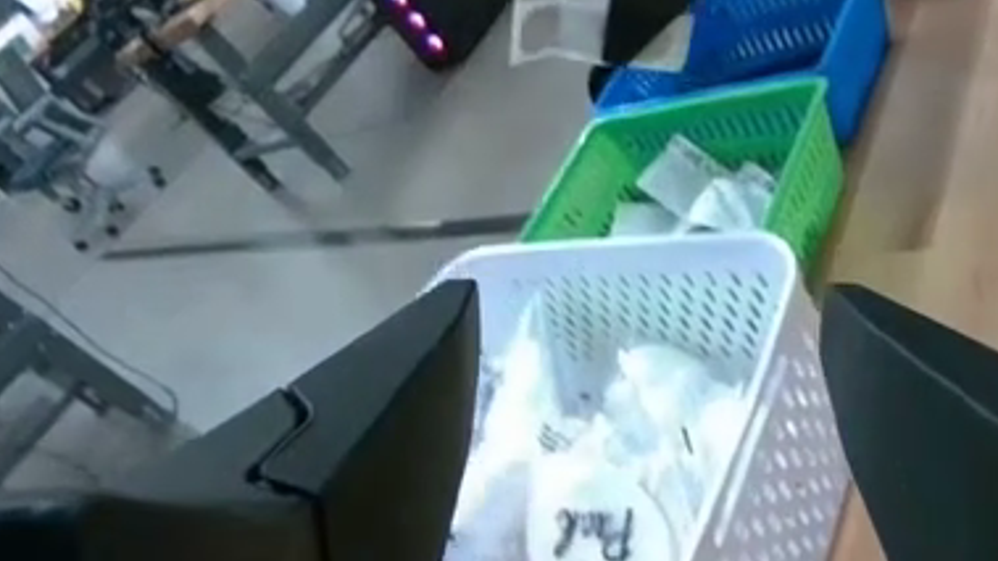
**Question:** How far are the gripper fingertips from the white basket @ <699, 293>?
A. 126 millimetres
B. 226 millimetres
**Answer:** B

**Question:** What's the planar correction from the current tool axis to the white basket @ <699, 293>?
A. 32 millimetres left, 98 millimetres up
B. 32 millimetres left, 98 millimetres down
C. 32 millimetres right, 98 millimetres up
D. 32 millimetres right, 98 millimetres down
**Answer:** D

